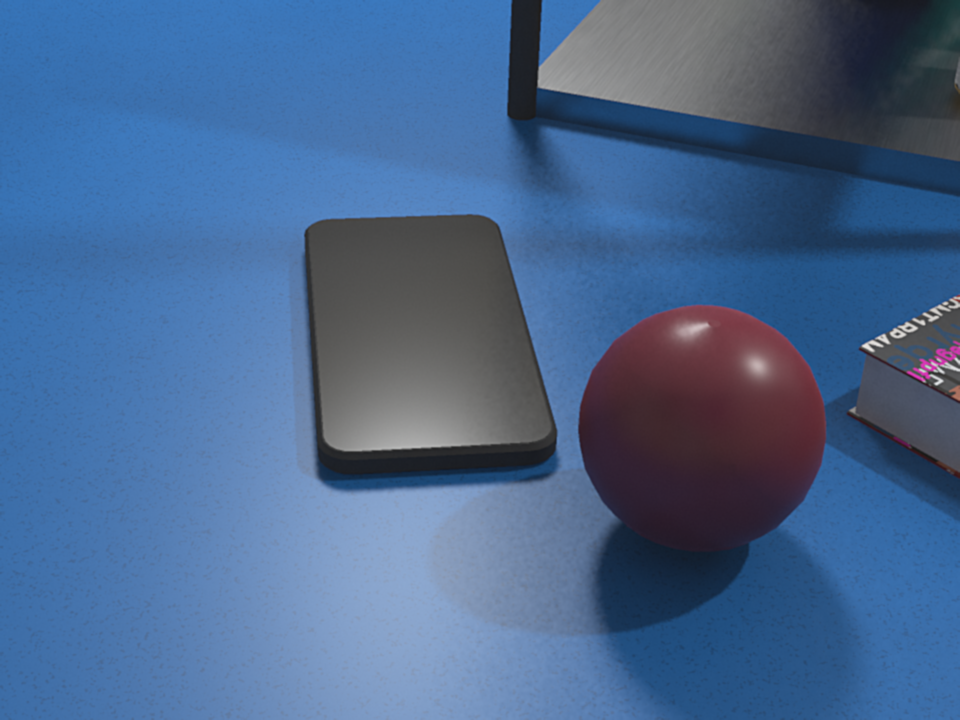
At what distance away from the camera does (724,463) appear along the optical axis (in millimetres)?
392

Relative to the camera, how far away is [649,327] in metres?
0.413

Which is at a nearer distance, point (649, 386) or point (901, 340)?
point (649, 386)

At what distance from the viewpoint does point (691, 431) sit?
392mm

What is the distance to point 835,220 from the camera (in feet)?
1.976

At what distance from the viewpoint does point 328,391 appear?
0.479 meters

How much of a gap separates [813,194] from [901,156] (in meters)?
0.040

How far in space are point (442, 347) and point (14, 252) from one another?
0.171 m

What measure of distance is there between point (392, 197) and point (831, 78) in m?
0.213

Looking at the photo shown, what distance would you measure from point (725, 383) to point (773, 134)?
272mm

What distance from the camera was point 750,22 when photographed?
2.430ft

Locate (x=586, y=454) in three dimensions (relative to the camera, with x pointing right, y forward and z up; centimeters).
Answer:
(2.8, 41.7, -2.5)

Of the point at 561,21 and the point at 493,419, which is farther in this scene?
the point at 561,21

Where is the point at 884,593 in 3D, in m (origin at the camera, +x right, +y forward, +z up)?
(0.109, 0.420, -0.063)

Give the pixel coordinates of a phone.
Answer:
(421, 348)

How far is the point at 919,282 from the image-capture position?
0.563 metres

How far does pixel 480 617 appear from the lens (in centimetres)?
40.8

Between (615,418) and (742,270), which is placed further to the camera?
(742,270)
